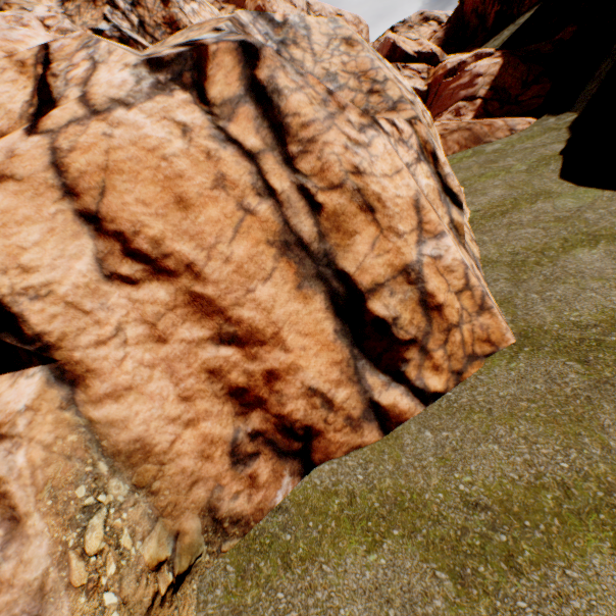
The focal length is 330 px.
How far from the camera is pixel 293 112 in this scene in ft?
19.1

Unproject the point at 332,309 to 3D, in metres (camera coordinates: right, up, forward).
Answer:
(0.44, -0.03, 5.78)

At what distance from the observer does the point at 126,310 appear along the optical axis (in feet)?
15.5

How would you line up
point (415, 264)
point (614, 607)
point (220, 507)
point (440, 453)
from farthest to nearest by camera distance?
point (415, 264)
point (440, 453)
point (220, 507)
point (614, 607)

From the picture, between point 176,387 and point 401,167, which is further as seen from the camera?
point 401,167

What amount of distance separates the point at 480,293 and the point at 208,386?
5.57 metres

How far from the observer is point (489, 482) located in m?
4.97

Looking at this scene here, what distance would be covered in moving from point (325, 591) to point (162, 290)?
4.82m

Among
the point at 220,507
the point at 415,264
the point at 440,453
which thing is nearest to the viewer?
the point at 220,507

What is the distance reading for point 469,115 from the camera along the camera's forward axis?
19.4m

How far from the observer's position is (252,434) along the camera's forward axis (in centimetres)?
534

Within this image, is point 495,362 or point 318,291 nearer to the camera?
point 318,291

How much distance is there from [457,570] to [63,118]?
850 centimetres

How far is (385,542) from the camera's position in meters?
4.78

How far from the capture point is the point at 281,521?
206 inches

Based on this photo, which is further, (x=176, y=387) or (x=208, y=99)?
(x=208, y=99)

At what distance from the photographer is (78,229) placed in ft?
15.1

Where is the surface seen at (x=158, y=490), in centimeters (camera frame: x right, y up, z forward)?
(-218, -266, 474)

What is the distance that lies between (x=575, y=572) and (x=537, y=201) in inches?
404

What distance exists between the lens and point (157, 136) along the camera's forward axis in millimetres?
5185

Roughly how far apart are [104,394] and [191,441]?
1.41 m

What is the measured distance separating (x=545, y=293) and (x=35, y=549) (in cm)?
957

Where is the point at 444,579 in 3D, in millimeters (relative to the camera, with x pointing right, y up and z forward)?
(1764, -3529, 4291)
